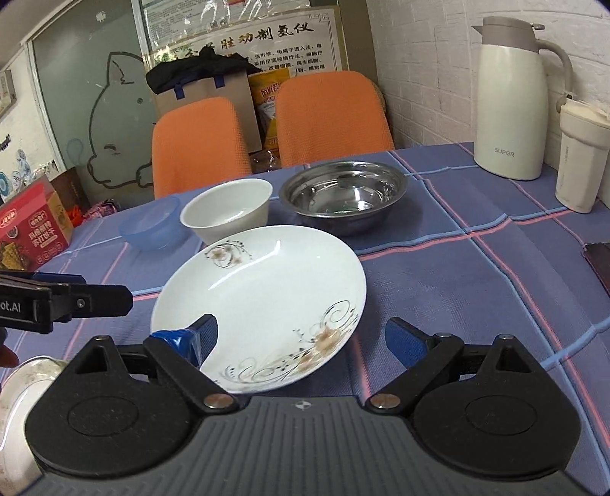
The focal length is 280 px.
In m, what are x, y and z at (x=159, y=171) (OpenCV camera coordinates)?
(-0.495, -0.268, 0.868)

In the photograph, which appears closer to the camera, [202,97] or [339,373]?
[339,373]

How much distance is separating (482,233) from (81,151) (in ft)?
6.265

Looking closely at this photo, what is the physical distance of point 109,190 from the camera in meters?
1.421

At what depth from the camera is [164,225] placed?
1.090ft

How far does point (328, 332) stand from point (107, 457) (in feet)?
0.579

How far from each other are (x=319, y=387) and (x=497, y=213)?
11.21 inches

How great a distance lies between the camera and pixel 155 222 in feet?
1.278

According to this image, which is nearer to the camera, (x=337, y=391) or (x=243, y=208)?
(x=337, y=391)

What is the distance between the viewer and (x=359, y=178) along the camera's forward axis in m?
0.340

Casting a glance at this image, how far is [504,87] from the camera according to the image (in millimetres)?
284

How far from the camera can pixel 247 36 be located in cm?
101.3

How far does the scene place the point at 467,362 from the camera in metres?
0.078

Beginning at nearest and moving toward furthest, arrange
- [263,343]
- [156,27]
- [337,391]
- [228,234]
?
[337,391] → [263,343] → [228,234] → [156,27]

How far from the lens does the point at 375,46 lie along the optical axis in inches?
40.54

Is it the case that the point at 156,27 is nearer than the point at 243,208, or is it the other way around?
the point at 243,208

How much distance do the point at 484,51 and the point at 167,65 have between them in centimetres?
120.7

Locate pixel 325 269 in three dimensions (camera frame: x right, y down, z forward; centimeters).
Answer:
(1.9, 1.7, 24.4)

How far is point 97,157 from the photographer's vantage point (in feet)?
4.241

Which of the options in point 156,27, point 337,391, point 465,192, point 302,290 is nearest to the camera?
point 337,391

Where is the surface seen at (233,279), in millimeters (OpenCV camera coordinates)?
(-69, 29, 273)

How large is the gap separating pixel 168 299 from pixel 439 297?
234 mm

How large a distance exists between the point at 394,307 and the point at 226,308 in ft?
0.480
